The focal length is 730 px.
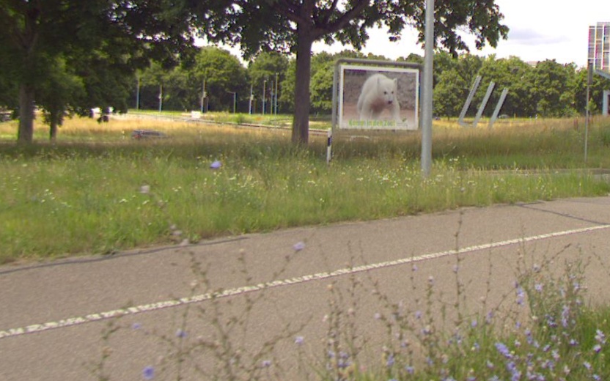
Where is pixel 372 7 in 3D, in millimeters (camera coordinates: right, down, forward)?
(2272, -5850, 23721)

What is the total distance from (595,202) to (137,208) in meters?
5.84

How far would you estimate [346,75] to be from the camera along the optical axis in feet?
192

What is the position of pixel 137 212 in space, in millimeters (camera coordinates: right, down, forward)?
(-1543, 183, 6984)

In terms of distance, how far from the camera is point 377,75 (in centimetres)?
5949

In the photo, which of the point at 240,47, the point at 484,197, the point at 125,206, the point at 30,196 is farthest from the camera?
the point at 240,47

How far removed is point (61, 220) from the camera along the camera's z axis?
22.3 ft

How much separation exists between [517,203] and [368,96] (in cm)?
5114

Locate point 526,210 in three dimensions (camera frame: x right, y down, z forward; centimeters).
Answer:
(259, 23, 841)

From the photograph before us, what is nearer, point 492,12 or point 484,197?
point 484,197

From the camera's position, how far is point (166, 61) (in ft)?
93.6

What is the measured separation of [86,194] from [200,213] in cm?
240

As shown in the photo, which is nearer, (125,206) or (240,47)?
(125,206)

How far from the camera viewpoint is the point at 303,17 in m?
23.4

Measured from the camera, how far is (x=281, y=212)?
7.45 meters

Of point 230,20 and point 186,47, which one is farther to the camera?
point 186,47

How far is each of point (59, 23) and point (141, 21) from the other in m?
3.20

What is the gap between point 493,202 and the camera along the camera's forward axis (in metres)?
8.90

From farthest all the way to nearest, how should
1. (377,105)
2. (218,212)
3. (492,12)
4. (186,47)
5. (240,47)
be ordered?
1. (377,105)
2. (186,47)
3. (240,47)
4. (492,12)
5. (218,212)

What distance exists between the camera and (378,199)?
8.20 meters

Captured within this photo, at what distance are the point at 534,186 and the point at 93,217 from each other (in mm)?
6257

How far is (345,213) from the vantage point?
25.0 feet

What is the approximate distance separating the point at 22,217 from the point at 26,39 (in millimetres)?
22882
